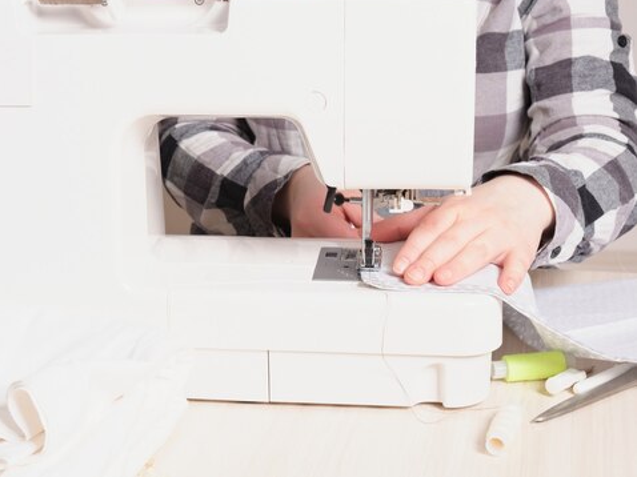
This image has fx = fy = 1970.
Operator: Camera distance of the surface at (596, 333)? A rough figure will do.
Robot: 4 feet.
Operator: please estimate depth for the spool of thread at (529, 365)
A rough figure will do.
Robot: 4 feet.
Operator: Give me the direct distance from the spool of thread at (529, 365) to the white sewing machine at (101, 173). A rough figure will do.
Robot: 1 foot.
Operator: Estimate the distance between the camera and the white sewing machine at (101, 173). A rough figure will do.
Robot: 4 feet.
Operator: Kindly provide the distance between the surface at (596, 333) and the surface at (140, 356). A rough figure will do.
Robot: 1 foot.
Operator: the depth at the surface at (140, 356)? A rough figure will do.
Robot: 4 feet.
Operator: What is the depth value of the surface at (71, 251)? A rough figure will do.
Robot: 4 feet.
Operator: The surface at (603, 359) closer than 3 feet to the lens? (Y/N)
Robot: N.
